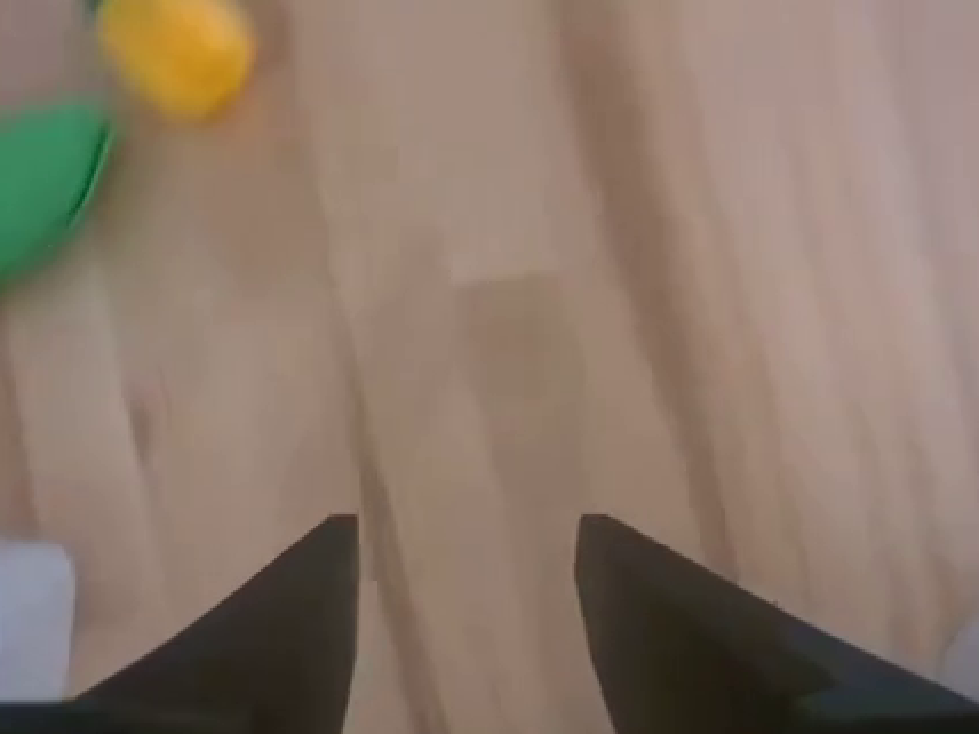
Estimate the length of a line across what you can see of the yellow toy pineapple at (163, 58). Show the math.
Real size ≈ 5.2 cm
Edges: (108, 58), (252, 58)
Size in pixels = 252 - 108 = 144 px
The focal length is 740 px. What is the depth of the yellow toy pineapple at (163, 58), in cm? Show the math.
Distance from the camera = focal length · real size / size in pixels = 740 · 5.2 / 144 = 26.7 cm
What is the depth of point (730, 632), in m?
0.07
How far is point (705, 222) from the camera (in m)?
0.31
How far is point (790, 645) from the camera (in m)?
0.07
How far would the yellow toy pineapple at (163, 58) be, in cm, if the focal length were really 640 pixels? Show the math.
Distance from the camera = focal length · real size / size in pixels = 640 · 5.2 / 144 = 23.1 cm
